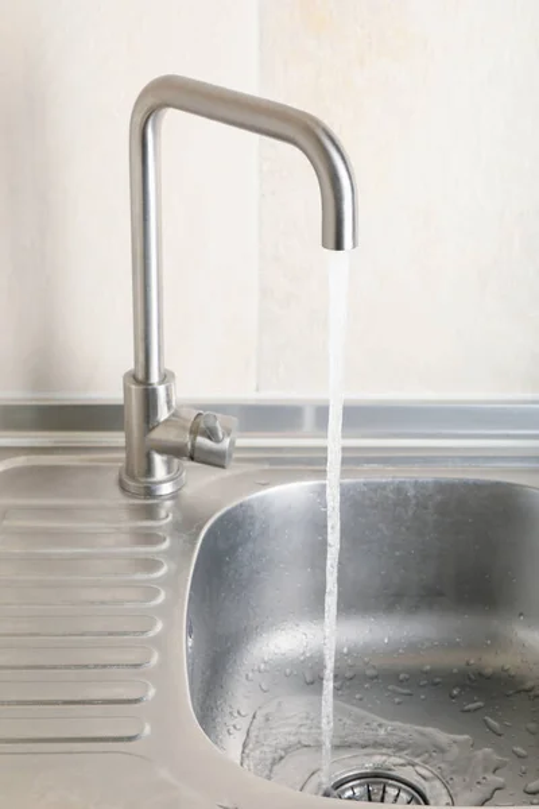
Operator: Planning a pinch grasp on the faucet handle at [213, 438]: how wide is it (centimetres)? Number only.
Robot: 4
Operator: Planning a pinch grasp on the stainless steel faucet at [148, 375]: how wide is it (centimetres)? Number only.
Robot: 17
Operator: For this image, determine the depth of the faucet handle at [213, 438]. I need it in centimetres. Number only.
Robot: 137
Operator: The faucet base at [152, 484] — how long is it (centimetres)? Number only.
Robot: 5
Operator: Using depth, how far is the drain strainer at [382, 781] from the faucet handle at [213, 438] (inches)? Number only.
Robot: 12
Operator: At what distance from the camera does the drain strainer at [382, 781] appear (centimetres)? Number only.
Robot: 136
